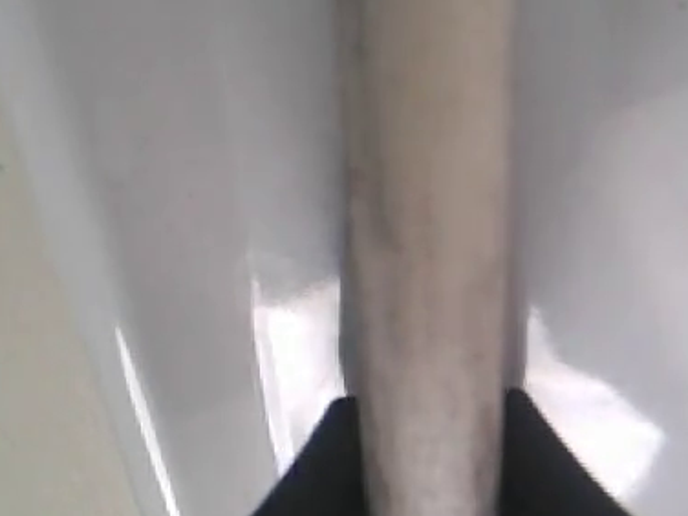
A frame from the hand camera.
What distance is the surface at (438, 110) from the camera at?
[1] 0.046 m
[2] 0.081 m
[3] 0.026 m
2

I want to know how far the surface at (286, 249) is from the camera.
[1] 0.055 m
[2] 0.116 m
2

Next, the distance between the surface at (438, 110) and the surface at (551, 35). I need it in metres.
0.021 m

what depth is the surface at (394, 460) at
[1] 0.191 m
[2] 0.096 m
2

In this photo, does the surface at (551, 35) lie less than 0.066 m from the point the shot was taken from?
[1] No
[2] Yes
1

